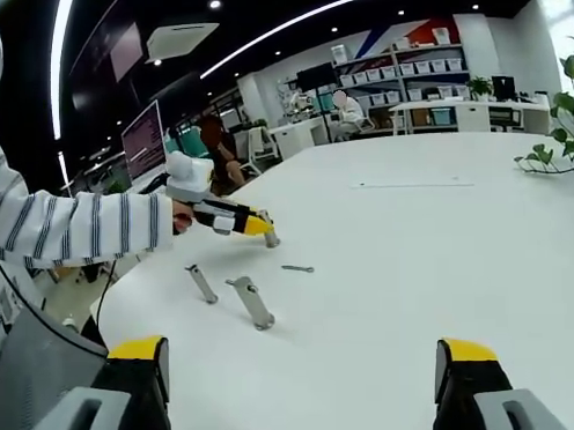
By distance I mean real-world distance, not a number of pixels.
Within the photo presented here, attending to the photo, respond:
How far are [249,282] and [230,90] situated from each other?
6.430 metres

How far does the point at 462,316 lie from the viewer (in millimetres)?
177

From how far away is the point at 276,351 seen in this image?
0.221 meters

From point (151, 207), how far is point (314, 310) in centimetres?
27.6

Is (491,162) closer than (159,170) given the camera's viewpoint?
Yes

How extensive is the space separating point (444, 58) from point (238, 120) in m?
4.982

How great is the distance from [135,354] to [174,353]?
0.602ft

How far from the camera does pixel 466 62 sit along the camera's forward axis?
301.9 cm

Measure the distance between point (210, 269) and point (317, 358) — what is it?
27.6cm

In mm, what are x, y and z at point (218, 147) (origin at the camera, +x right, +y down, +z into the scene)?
(-642, -642, 2182)

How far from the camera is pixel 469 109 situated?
6.188 feet

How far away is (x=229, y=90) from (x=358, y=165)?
5.999 m

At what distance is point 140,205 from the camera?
32.5 centimetres

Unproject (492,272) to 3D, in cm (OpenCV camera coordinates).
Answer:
(23.6, 6.0, 20.3)

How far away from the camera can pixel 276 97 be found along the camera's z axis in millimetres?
5688

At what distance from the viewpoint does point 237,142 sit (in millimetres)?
2498

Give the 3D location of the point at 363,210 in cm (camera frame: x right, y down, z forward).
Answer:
(14.1, -0.9, 43.7)

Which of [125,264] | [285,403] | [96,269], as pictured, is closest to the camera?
[285,403]

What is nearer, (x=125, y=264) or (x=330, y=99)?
(x=125, y=264)

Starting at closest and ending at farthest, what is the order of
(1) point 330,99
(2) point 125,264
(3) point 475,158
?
(3) point 475,158 → (2) point 125,264 → (1) point 330,99

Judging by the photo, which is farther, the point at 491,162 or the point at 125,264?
the point at 125,264

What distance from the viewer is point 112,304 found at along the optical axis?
0.407m

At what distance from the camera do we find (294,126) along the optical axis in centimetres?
341.3
